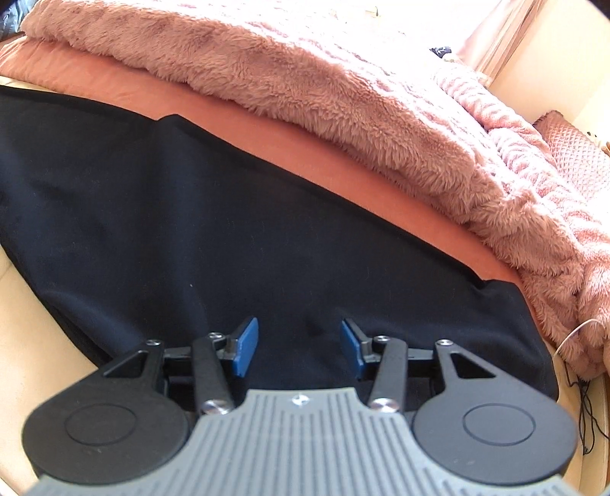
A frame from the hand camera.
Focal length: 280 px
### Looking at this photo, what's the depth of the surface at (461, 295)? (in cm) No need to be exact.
26 cm from the camera.

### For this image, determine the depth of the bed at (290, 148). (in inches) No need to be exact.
I'd say 11 in.

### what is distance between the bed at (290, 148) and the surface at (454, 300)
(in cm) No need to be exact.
~23 cm

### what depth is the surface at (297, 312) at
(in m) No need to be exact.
0.18 m, roughly.

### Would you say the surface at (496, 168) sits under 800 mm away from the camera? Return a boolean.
true

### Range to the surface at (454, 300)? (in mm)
I'd say 254 mm.

